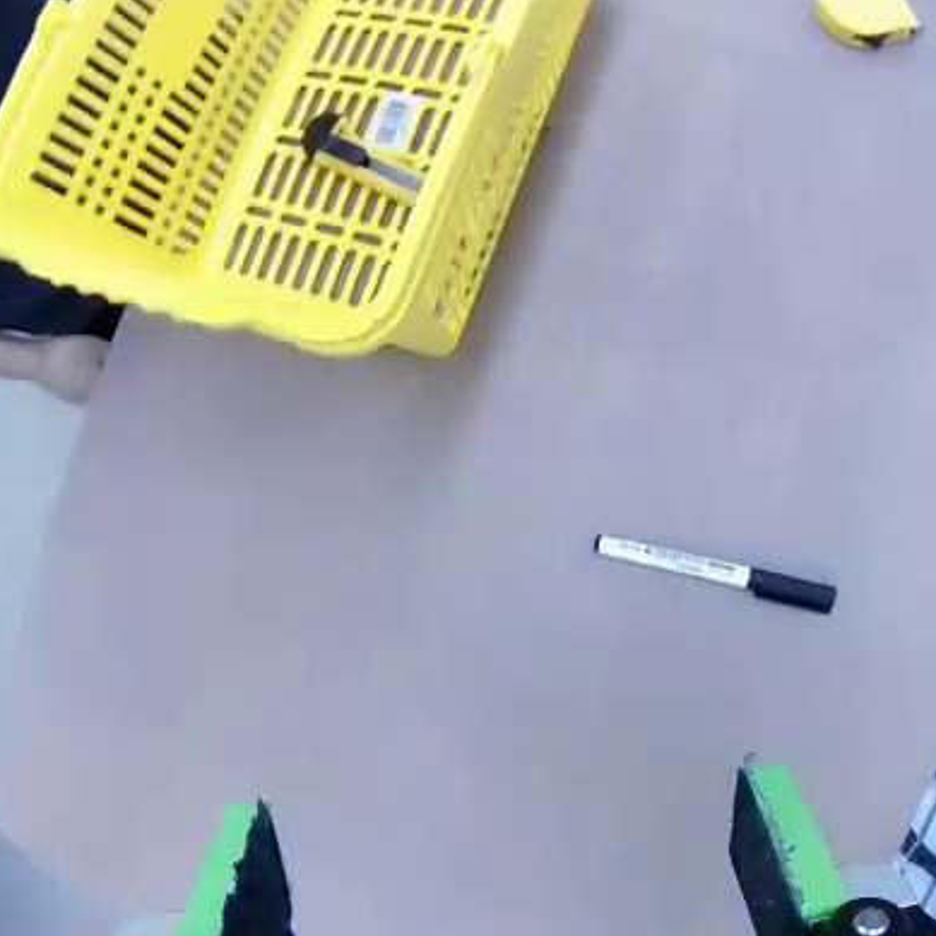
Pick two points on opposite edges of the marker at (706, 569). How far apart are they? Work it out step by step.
Physical span ≈ 13.8 cm
Opposite edges: (595, 542), (833, 601)
Apparent span = √((833 - 595)² + (601 - 542)²) = 245 px
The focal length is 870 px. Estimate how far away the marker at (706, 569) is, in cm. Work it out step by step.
Distance = focal length · physical span / apparent span = 870 · 13.8 / 245 = 49.0 cm
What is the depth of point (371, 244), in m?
0.519
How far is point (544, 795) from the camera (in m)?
0.491
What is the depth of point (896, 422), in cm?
44.7
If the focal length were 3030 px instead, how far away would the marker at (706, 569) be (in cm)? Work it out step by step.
Distance = focal length · physical span / apparent span = 3030 · 13.8 / 245 = 170.7 cm
